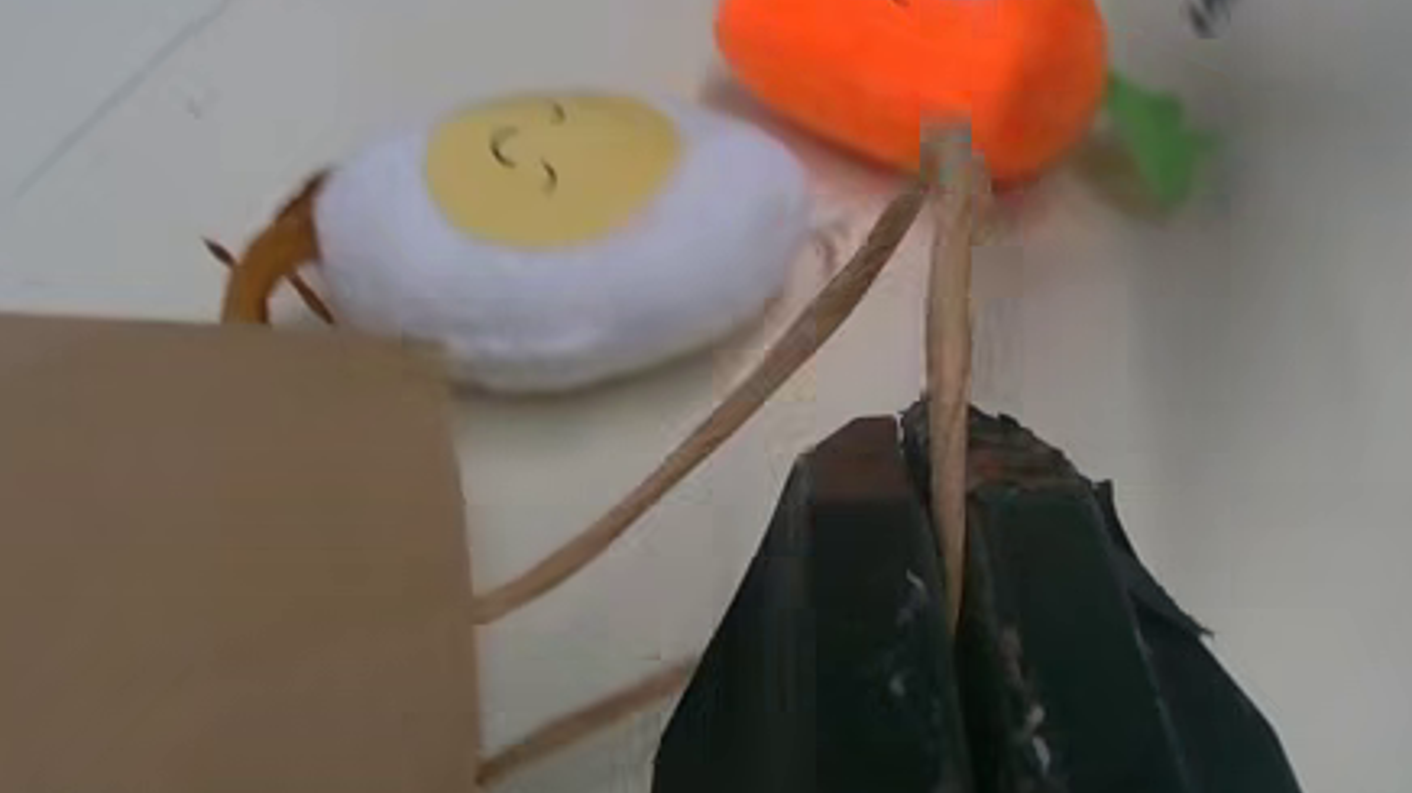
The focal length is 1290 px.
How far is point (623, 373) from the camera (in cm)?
25.2
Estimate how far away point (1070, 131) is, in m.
0.280
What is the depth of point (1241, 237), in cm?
27.7
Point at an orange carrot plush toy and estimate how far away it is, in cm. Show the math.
Pixel: (876, 40)
Edge pixels: (716, 28), (1106, 68)
Size in the image = sqrt((1106 - 716)^2 + (68 - 28)^2) = 392 px
Real size: about 9.0 cm
Depth = focal length * real size / size in the image = 1290 * 9.0 / 392 = 29.6 cm
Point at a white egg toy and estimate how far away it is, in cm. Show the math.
Pixel: (568, 237)
Edge pixels: (257, 241), (801, 241)
Size in the image = 801 - 257 = 544 px
Real size: about 10.4 cm
Depth = focal length * real size / size in the image = 1290 * 10.4 / 544 = 24.7 cm
